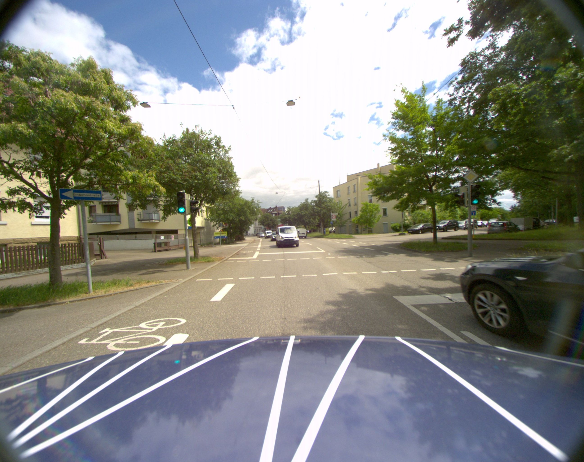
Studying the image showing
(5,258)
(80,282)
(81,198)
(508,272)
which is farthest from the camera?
(5,258)

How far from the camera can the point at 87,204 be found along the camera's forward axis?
554cm

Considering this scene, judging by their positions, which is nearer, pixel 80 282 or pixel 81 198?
pixel 81 198

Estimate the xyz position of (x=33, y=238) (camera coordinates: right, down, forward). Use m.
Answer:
(-14.24, 0.28, 11.25)

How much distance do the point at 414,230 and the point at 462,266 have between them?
23421 mm

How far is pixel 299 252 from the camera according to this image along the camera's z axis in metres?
15.3

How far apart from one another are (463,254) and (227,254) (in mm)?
14853

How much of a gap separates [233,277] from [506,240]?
66.9 ft

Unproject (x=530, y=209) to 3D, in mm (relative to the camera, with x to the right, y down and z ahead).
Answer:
(89004, -8859, 76868)

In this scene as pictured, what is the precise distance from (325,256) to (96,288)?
10.4 meters

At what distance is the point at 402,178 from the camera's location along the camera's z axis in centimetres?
1423

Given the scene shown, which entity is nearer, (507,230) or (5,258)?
(5,258)

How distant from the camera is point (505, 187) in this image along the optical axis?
3053cm

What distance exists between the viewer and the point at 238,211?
104 ft

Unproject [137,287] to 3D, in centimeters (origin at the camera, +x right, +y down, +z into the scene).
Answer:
(-483, 169, 637)

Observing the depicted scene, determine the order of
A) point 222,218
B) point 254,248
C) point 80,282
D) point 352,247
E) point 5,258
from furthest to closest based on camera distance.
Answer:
point 222,218
point 254,248
point 352,247
point 5,258
point 80,282

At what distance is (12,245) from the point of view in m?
10.5

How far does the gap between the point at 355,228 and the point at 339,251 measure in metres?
32.7

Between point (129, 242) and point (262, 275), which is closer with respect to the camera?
point (262, 275)

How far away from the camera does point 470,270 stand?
7486mm

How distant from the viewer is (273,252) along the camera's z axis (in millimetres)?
15983

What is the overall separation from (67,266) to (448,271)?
57.6 feet

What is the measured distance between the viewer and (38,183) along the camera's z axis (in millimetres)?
5679
